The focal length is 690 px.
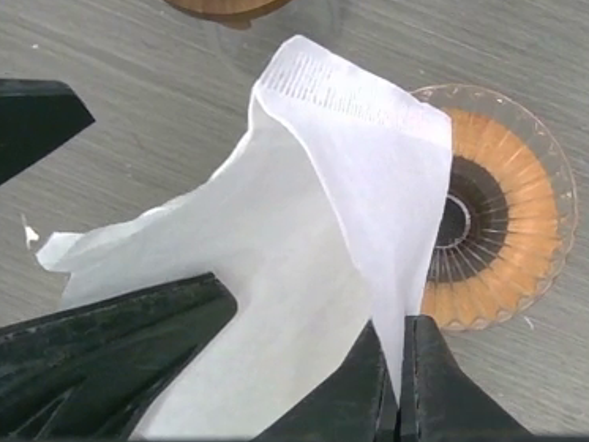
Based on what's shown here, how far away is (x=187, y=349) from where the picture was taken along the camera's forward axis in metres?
0.155

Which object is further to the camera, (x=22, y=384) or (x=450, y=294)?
(x=450, y=294)

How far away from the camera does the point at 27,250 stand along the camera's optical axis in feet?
1.603

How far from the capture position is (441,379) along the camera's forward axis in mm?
99

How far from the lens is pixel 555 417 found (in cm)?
42.5

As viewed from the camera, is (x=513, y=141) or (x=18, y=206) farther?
(x=18, y=206)

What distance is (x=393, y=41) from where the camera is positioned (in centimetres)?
46.4

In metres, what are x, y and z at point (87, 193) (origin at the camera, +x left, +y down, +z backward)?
(0.135, -0.018, -0.486)

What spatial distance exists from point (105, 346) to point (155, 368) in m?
0.020

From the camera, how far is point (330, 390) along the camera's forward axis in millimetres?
98

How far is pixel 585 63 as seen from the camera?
0.443 m

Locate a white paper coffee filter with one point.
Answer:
(305, 191)

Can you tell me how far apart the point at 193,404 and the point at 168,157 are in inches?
13.33

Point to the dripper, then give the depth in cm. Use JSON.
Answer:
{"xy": [502, 215], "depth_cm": 30.2}

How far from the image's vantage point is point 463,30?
18.02 inches

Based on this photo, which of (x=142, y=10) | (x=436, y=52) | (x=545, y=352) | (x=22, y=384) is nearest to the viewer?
(x=22, y=384)

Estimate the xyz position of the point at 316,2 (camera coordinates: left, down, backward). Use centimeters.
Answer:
(-1.7, -14.9, -47.5)

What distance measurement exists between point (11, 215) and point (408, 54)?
0.286 m

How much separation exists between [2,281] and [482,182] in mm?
338
